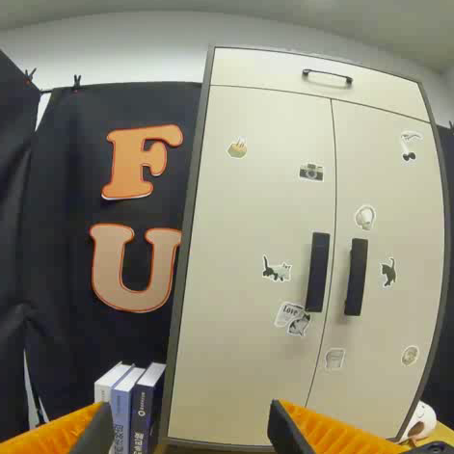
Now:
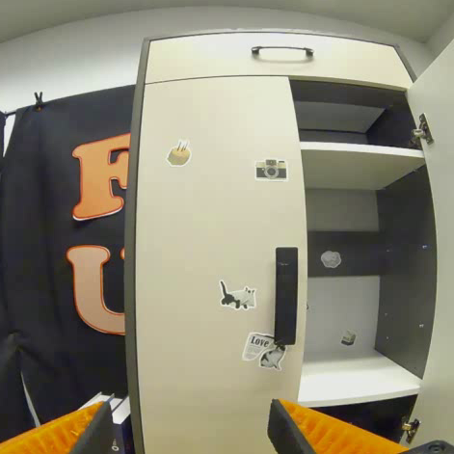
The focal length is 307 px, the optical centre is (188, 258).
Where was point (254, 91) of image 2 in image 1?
[302, 106]
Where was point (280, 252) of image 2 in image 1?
[316, 236]
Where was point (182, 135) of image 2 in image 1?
[241, 133]
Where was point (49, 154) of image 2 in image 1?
[82, 135]
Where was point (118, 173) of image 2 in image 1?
[150, 161]
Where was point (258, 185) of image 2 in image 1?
[300, 183]
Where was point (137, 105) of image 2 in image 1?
[202, 102]
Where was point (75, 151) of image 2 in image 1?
[109, 135]
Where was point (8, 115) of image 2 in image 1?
[43, 92]
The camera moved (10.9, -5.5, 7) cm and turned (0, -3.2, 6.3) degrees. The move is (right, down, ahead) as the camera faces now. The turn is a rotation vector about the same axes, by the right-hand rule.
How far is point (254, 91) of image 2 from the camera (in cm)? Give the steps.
Match in image 1: (302, 106)
Lens distortion: too large to triangulate
Depth by eye ≈ 44.3 cm
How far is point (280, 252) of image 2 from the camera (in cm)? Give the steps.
Match in image 1: (316, 236)
Lens distortion: too large to triangulate
Depth by eye ≈ 39.0 cm
